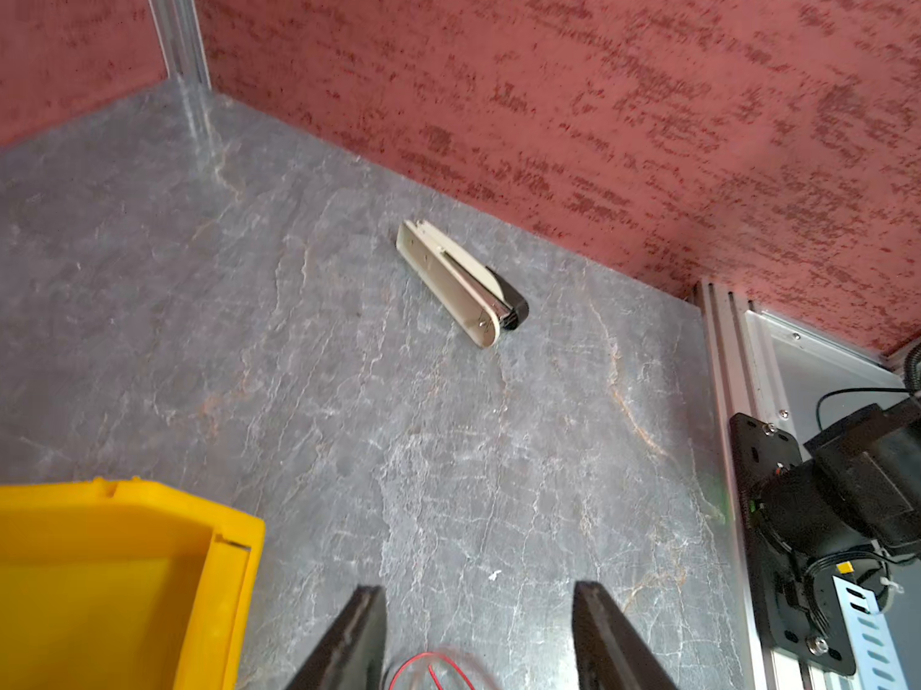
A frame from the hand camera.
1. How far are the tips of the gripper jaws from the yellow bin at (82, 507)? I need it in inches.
It measures 7.3 in.
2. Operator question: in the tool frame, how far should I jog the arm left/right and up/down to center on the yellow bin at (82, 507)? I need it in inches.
Move 6.6 in left and 1.6 in down.
